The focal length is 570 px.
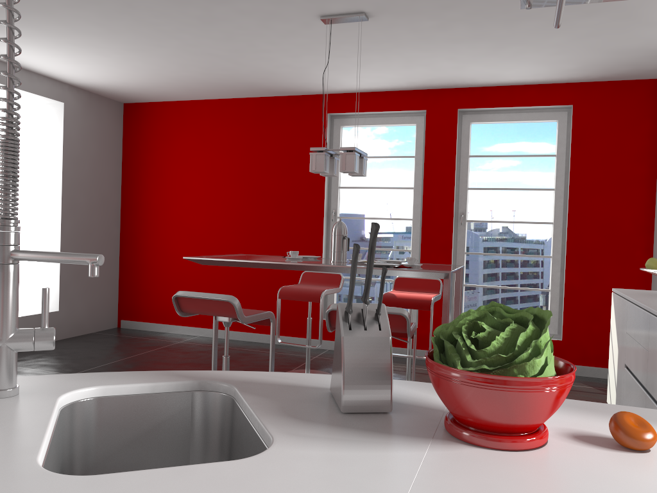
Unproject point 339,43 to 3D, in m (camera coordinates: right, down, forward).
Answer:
(0.08, -1.51, 4.23)

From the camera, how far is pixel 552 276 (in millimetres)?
5223

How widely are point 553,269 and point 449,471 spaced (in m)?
4.86

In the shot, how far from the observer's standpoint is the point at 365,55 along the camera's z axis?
4.50 meters

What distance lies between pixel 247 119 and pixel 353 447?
557 centimetres

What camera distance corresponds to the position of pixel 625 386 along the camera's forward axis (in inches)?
129

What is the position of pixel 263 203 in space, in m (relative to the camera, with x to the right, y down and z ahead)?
(-0.69, -0.46, 6.03)

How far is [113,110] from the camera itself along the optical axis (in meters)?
6.43

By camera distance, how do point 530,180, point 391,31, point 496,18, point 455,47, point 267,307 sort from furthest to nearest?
1. point 267,307
2. point 530,180
3. point 455,47
4. point 391,31
5. point 496,18

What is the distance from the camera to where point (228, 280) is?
6165 mm

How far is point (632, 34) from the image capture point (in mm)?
3851

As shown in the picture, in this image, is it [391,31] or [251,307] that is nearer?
[391,31]

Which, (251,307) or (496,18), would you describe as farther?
(251,307)

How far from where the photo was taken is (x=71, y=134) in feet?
19.2

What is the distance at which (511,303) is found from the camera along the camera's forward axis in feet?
17.6

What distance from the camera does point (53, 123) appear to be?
5772mm

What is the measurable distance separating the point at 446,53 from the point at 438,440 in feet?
13.2

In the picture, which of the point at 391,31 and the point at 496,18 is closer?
the point at 496,18

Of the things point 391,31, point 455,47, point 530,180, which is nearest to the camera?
point 391,31

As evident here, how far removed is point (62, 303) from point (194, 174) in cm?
191

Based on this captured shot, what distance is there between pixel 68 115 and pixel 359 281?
341cm

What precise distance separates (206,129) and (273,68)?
61.7 inches

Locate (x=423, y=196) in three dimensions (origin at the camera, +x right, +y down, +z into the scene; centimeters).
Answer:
(92, -49, 548)
